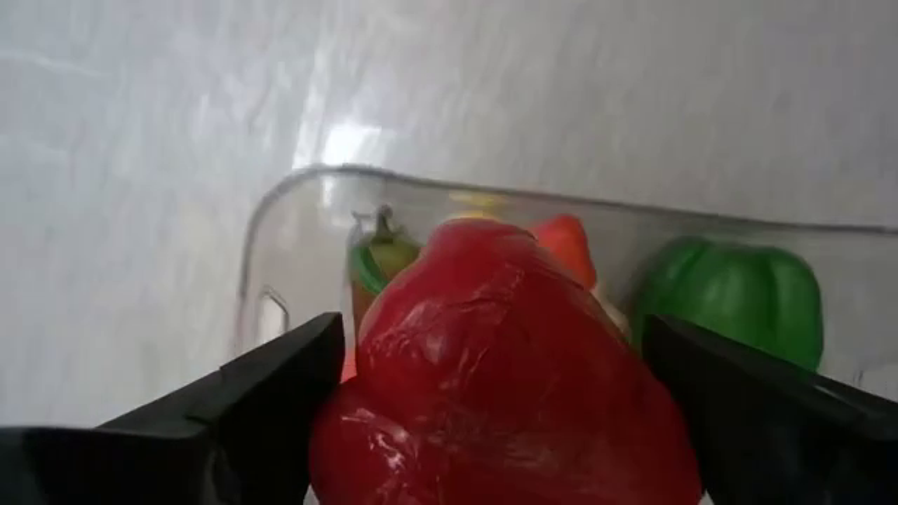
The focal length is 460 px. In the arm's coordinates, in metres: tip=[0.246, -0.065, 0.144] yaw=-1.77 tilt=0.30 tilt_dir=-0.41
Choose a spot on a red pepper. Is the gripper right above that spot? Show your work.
Red pepper: at (490, 379)
Going straight down, the gripper lands at: (495, 336)
Gap right in the picture ≈ -0.006 m
Gap up in the picture ≈ 0.002 m
Picture right, in the arm's axes = (cos(yaw), sin(yaw)) = (cos(-1.77), sin(-1.77)) = (-0.198, -0.980)
Picture up, in the arm's axes = (-sin(yaw), cos(yaw)) = (0.980, -0.198)
Move = gap right × picture right + gap up × picture up = -0.006 × (-0.198, -0.980) + 0.002 × (0.980, -0.198) = (0.003, 0.005) m
Target = tip + move = (0.246, -0.065) + (0.003, 0.005) = (0.249, -0.060) m
Length of the move = √(0.003² + 0.005²) = 0.006 m
Lined up (within 0.02 m)? 0.006 < 0.02, so yes
